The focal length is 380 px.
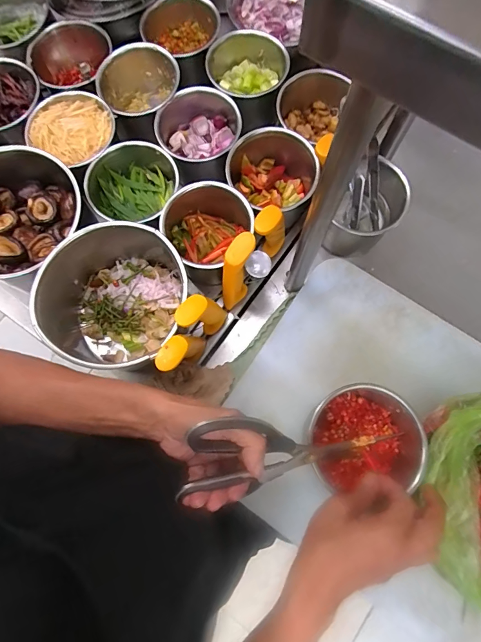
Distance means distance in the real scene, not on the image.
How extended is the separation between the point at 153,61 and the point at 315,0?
506mm

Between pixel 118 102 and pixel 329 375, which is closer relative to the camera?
pixel 329 375

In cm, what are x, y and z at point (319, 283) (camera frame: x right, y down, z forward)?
(11.0, -5.2, 52.7)

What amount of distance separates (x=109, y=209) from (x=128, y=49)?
23.4 centimetres

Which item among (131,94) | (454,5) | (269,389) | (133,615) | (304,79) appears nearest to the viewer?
(454,5)

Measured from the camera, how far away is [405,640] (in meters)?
1.212

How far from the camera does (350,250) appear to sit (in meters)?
0.553

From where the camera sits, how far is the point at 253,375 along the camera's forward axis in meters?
0.492

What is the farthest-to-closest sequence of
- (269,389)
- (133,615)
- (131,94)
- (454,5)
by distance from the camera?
(131,94) → (269,389) → (133,615) → (454,5)

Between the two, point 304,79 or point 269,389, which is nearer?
point 269,389

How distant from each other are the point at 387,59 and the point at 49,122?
0.503 m

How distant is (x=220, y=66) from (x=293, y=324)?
42.2cm

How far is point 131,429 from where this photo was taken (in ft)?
1.178

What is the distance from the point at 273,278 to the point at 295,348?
12.1 cm

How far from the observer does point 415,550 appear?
0.325 metres

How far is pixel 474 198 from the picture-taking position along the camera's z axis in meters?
0.616

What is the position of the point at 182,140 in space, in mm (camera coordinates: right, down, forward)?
(-86, -269, 560)

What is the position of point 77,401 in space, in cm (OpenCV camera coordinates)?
(-15.5, 7.7, 35.8)

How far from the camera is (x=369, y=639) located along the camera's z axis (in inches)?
49.18

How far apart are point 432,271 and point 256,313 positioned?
269mm

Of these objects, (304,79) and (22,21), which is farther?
(22,21)

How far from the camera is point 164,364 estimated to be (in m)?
0.404

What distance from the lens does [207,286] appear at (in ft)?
1.866
